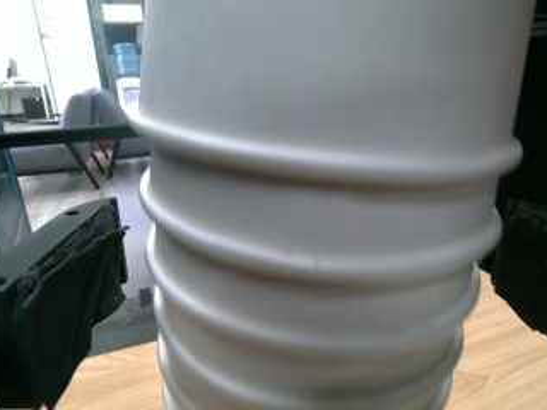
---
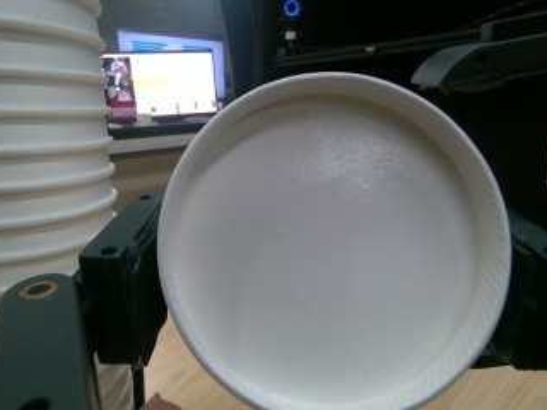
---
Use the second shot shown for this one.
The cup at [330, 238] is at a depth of 0.08 meters.
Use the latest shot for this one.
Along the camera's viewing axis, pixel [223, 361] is 0.08 meters out.
